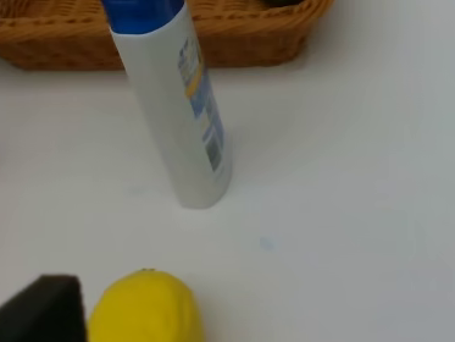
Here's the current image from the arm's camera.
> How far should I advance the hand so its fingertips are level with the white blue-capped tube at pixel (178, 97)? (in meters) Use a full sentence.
In the gripper's forward direction, the gap from the tips to the white blue-capped tube at pixel (178, 97) measures 0.275 m.
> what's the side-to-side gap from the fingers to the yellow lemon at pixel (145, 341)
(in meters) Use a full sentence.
To be in line with the yellow lemon at pixel (145, 341), the fingertips should slide 0.086 m left.
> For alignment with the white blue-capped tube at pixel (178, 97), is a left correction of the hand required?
Yes.
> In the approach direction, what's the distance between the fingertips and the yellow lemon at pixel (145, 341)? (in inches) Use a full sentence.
The approach depth from the fingertips to the yellow lemon at pixel (145, 341) is about 7.5 in.
